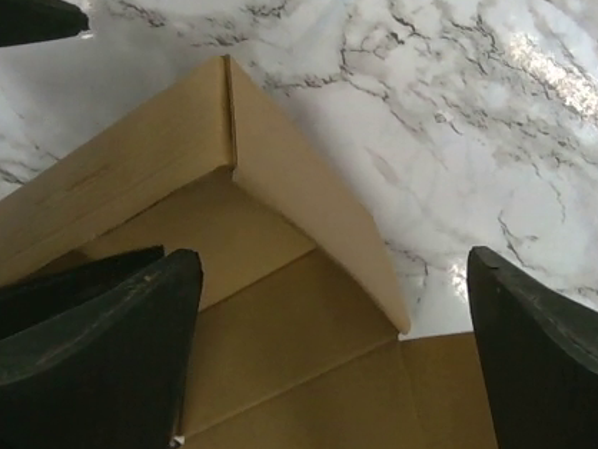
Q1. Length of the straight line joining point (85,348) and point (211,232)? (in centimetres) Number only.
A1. 15

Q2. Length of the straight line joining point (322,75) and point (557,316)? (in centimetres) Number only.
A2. 16

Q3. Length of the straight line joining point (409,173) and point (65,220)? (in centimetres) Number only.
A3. 13

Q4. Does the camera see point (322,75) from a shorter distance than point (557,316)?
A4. no

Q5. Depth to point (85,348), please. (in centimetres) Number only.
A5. 9

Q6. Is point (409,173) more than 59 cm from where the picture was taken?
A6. no

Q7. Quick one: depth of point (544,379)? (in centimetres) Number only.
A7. 9

